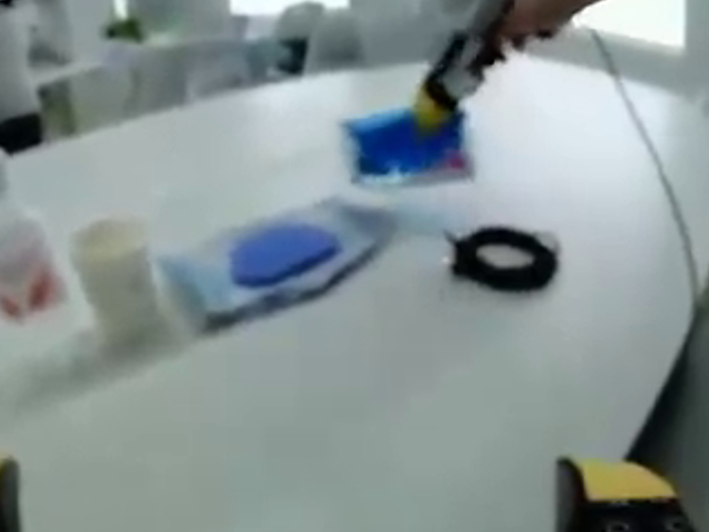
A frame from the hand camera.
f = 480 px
Could you check which is nearer to the camera, the white oval table seen at (285, 481) or point (379, 108)?
Answer:
The white oval table seen at (285, 481).
the blue packet seen at (396, 146) further than 0.8 m from cam
(yes/no)
Answer:
No.
Depth ordering question: point (108, 90) in front of point (620, 233) relative to the camera? (yes/no)
Answer:
No.
Camera-to-point (464, 1) range?
Answer:
0.347 m.
What is the distance between the camera and the bag seen at (273, 258)?
Answer:
0.440 m.
Tell me the distance from the viewpoint to point (656, 244).
Answer:
0.483 m.
What's the length of the vector from the blue packet seen at (396, 146) to the white oval table seen at (285, 481)?
Answer:
0.343 m.
